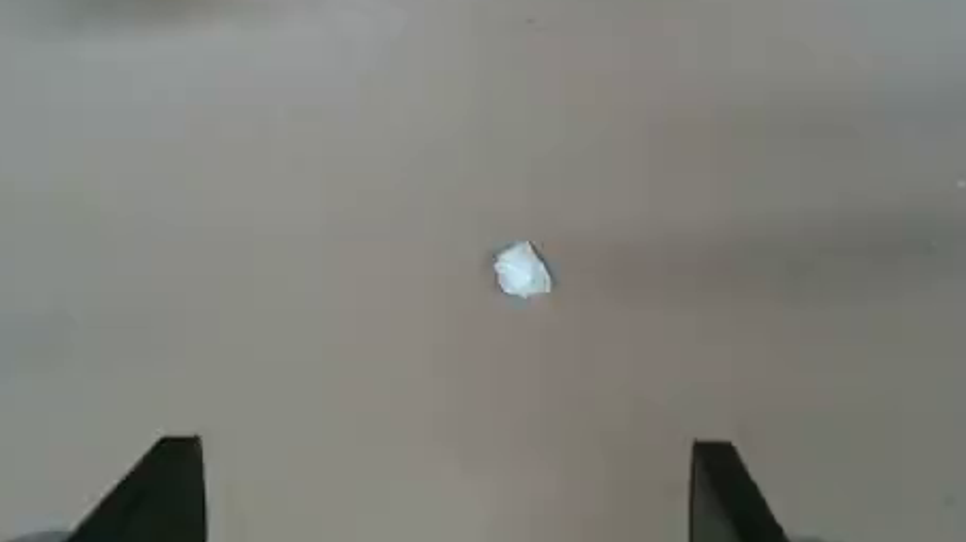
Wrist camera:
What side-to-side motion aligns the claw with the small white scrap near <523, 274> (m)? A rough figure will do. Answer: right 0.02m
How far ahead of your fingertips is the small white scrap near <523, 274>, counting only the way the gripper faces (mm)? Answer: 364mm
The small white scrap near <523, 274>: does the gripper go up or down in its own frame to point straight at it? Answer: down
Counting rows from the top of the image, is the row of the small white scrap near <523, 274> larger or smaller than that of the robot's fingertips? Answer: smaller
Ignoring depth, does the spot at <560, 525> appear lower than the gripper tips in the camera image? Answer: yes
